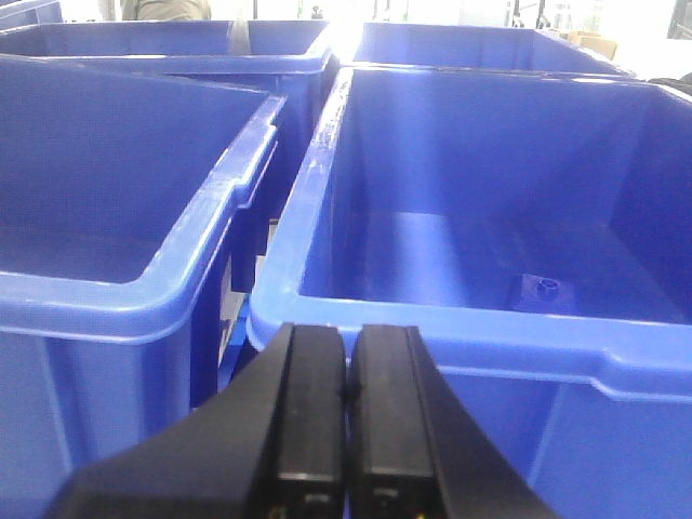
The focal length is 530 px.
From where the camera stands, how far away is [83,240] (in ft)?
1.763

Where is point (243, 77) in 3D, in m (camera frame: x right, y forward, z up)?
(-0.084, 0.495, 0.146)

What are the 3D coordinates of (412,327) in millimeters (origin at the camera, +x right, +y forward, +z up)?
(18, 121, -21)

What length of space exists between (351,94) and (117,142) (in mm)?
249

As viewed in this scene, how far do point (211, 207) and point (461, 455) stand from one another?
0.204m

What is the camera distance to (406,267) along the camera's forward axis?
0.529 meters

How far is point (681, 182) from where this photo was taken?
49.4 centimetres

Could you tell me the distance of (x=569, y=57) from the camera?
32.04 inches

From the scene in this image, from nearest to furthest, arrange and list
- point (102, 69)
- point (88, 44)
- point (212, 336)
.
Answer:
point (212, 336) < point (102, 69) < point (88, 44)

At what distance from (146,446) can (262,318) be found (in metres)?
0.106

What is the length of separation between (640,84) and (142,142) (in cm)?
51.1

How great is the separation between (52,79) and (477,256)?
0.441m

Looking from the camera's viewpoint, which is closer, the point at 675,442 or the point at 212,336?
the point at 675,442

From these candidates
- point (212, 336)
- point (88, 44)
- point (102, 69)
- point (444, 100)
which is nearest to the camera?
point (212, 336)

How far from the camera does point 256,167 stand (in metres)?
0.319

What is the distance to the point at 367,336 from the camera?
115 mm

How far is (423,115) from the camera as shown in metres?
0.594

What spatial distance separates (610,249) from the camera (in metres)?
0.581

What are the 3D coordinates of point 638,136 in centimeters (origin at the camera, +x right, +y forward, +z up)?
(32.6, 57.6, 10.5)

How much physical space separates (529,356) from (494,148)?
18.44 inches

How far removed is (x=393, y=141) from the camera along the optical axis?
609 mm

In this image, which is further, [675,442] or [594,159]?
[594,159]

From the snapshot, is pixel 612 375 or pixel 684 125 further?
pixel 684 125
